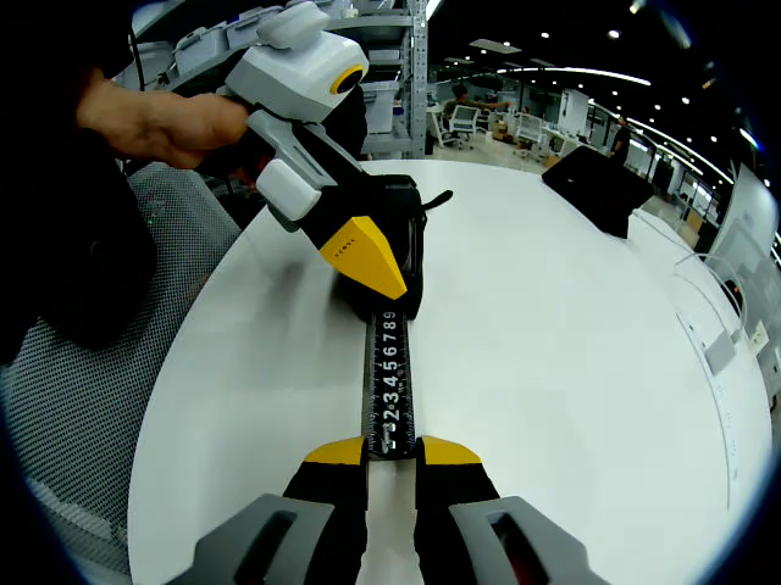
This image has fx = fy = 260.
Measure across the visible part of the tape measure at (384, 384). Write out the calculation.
Real span ≈ 2.3 cm
Endpoints: (365, 386), (410, 383)
Apparent span = √((410 − 365)² + (386 − 383)²) = 45 px
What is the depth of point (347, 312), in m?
0.19
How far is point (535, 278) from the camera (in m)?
0.22
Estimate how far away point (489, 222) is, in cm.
29.0
